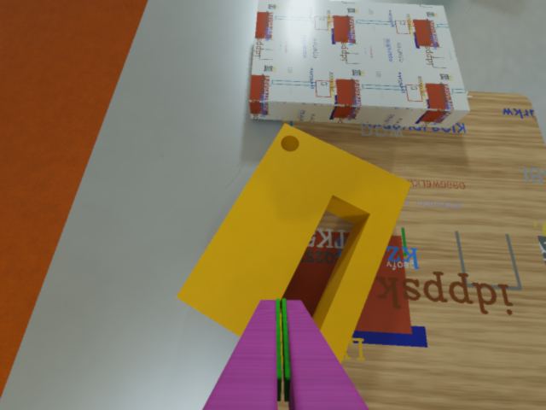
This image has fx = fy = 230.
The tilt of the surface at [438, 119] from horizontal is 90 deg.
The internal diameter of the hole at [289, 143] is 1.4 cm.
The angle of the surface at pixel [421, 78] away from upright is 90 deg.
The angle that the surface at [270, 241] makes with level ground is 0 deg.
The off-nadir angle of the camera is 18 deg.
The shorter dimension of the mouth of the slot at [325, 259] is 3.0 cm.
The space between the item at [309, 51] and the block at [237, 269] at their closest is 2.9 cm.
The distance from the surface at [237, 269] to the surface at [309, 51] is 21.2 cm.
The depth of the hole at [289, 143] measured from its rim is 0.8 cm.
